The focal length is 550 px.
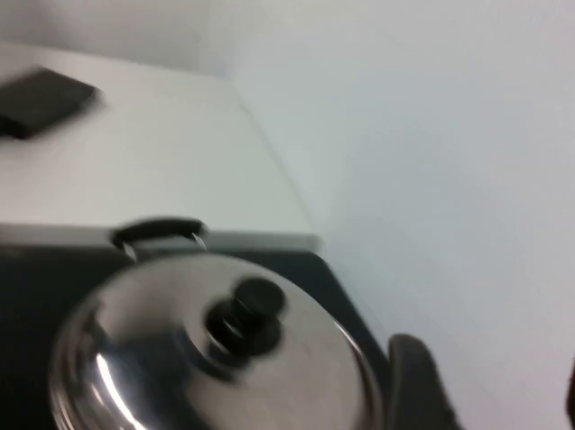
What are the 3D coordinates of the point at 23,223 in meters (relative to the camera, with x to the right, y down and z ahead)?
(-0.309, 0.010, 0.647)

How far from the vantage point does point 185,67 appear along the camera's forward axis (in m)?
1.331

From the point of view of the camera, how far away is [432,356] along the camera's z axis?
604 mm

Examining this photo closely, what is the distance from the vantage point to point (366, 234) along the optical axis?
725 millimetres

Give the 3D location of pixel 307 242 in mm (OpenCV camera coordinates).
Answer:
(29, 41, 807)

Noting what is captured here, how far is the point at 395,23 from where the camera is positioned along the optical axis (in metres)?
0.687

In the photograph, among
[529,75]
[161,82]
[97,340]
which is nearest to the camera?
[97,340]

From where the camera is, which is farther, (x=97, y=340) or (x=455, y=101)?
(x=455, y=101)

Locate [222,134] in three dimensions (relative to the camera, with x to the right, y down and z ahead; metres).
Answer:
(-0.118, -0.146, 0.998)

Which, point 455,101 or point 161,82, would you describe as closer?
point 455,101

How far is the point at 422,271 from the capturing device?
62.6 centimetres

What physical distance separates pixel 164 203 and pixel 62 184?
13.3cm

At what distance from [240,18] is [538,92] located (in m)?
0.835

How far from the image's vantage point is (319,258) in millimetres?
750

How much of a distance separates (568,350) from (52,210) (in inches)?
22.88

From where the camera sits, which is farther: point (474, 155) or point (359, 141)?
point (359, 141)

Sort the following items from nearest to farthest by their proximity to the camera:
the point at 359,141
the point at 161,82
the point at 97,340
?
the point at 97,340 → the point at 359,141 → the point at 161,82

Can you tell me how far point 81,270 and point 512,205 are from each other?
436 millimetres

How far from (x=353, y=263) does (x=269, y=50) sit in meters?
0.499

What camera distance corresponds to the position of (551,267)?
47.7 cm

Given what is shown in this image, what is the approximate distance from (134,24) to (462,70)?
87.8cm

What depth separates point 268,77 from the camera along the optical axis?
1.045m

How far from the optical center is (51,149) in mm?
792
